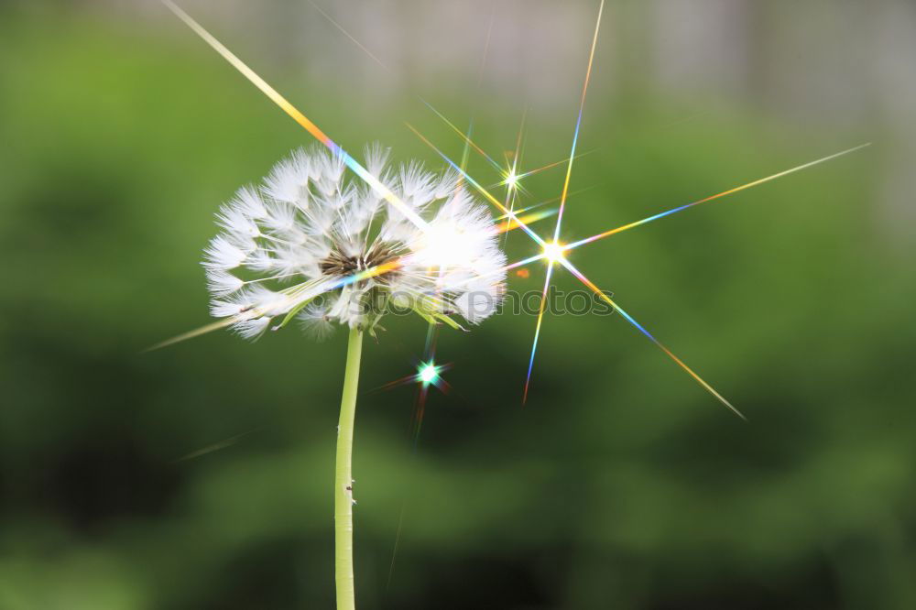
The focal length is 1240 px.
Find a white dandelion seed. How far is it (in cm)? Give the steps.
Position in the image: (352, 249)
Edges: (206, 252), (497, 246)
Size in the image = √((497 − 206)² + (252 − 246)²) = 291 px
True size ≈ 4.4 cm
Depth = focal length × true size / size in the image = 1240 × 4.4 / 291 = 18.7 cm
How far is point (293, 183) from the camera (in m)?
0.196
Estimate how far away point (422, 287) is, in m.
0.181
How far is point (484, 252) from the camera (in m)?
0.187
